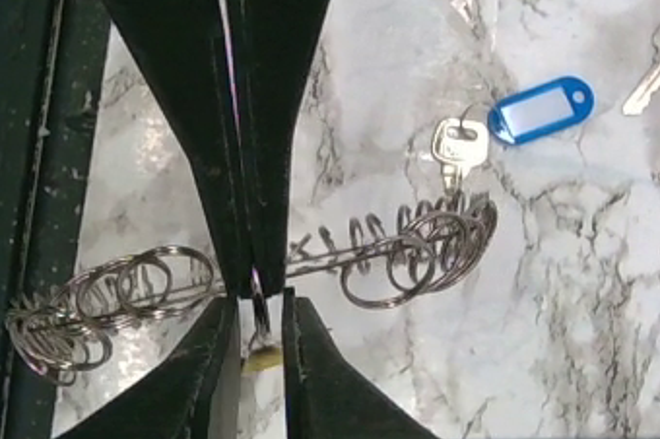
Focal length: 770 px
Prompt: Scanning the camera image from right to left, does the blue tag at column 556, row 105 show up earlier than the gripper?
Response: Yes

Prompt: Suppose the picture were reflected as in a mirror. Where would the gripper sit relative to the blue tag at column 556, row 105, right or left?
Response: Right

